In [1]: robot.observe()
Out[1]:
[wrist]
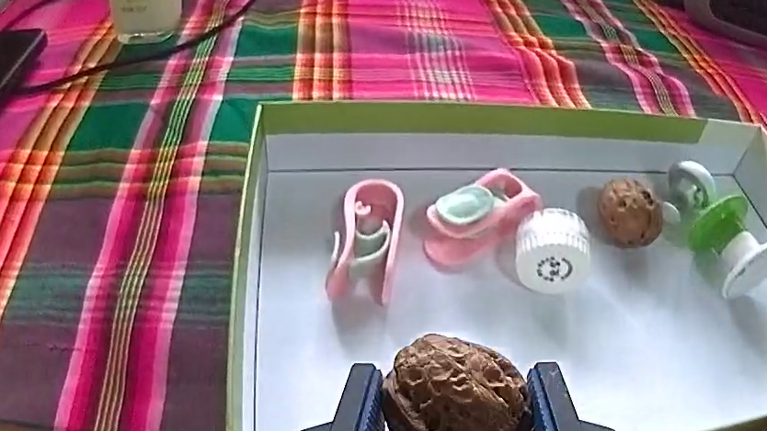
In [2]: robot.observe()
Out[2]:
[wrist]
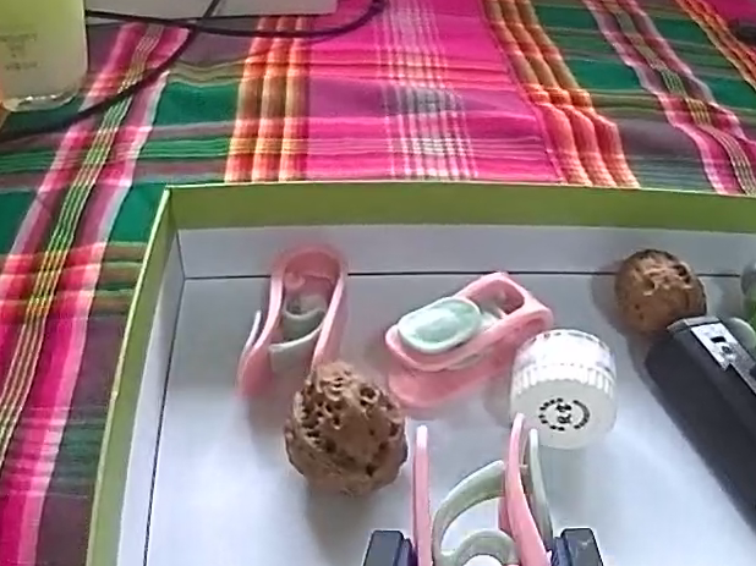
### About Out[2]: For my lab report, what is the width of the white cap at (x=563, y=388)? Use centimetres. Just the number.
2.6

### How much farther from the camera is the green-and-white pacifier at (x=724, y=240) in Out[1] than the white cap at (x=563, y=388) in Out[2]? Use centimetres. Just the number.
3.5

